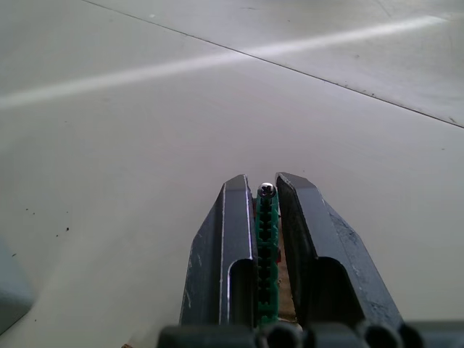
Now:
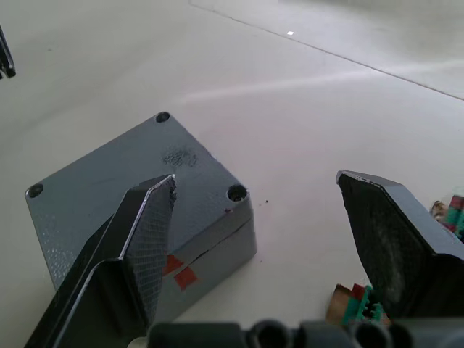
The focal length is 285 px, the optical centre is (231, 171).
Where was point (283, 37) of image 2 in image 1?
[141, 20]
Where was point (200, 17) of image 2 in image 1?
out of view
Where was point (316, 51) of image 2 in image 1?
[177, 34]
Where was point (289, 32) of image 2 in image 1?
[151, 15]
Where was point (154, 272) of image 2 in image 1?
on the gripper
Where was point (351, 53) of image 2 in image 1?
[216, 35]
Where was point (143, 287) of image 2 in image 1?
on the gripper
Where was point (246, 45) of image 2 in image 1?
[97, 31]
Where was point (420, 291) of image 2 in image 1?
on the gripper
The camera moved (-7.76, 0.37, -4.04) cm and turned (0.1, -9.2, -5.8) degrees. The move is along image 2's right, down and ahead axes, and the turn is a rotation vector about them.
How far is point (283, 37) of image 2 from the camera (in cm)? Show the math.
Same point in image 1: (141, 20)
Lens distortion: small
With the camera's turn undone = (141, 20) rotated by (-0.1, 9.2, 5.8) degrees = (204, 20)
Disparity in x = 204 - 283 = -79 px
Pixels from centre = 204 - 231 = -27 px
Depth = (focal length * move right - pixels from centre * move ahead) / disparity = (285 * (-7.76) - (-27) * (-4.04)) / (-79) = (-2211.6 - 109.08) / (-79) = -2320.68 / (-79) = 29.4 cm
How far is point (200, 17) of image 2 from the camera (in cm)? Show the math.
Same point in image 1: out of view, so can't triangulate
Depth by eye ≈ 33.7 cm
